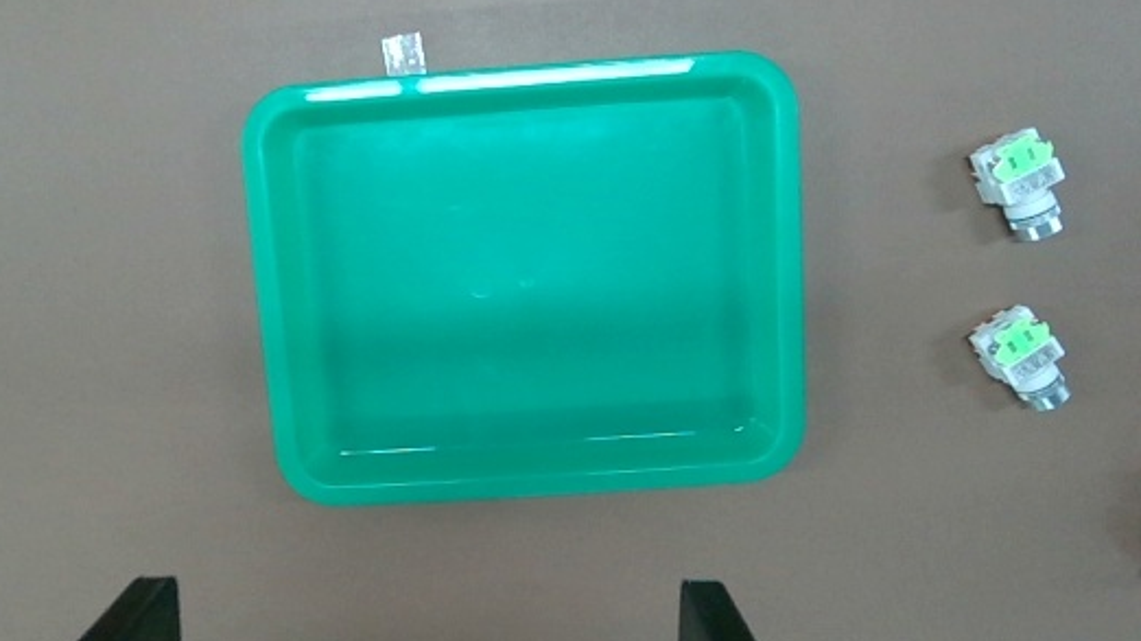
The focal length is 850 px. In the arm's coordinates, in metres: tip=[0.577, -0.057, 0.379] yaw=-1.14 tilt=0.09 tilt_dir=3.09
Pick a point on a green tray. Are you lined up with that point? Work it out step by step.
Green tray: at (530, 289)
Going straight down, the gripper lands at: (494, 276)
Error right in the picture ≈ 0.022 m
Error up in the picture ≈ -0.009 m
Picture right, in the arm's axes = (cos(yaw), sin(yaw)) = (cos(-1.14), sin(-1.14)) = (0.418, -0.909)
Picture up, in the arm's axes = (-sin(yaw), cos(yaw)) = (0.909, 0.418)
Move = error right × picture right + error up × picture up = 0.022 × (0.418, -0.909) + (-0.009) × (0.909, 0.418) = (0.001, -0.024) m
Target = tip + move = (0.577, -0.057) + (0.001, -0.024) = (0.578, -0.081) m
Distance to move = √(0.001² + (-0.024)²) = 0.024 m
Lined up (within 0.02 m)? 0.024 ≥ 0.02, so no
